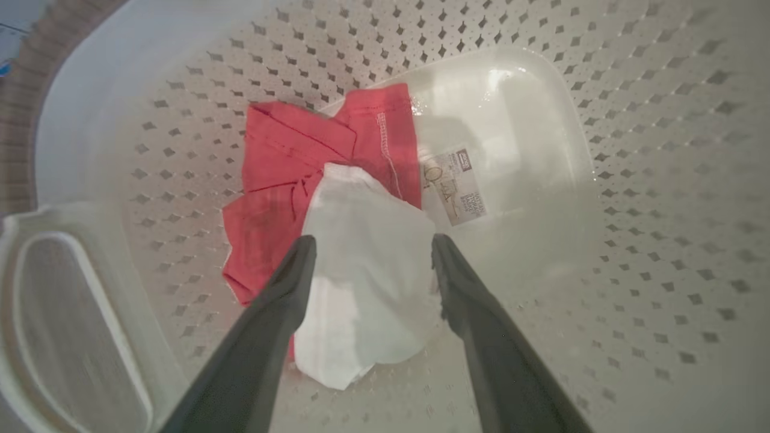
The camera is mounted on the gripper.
will need to grip the paper label, how wide is it
Answer: 3.4cm
Which is closest to the camera between the paper label and the red garment?
Answer: The red garment
From the image, estimate how long the paper label really is.
Answer: 5.8cm
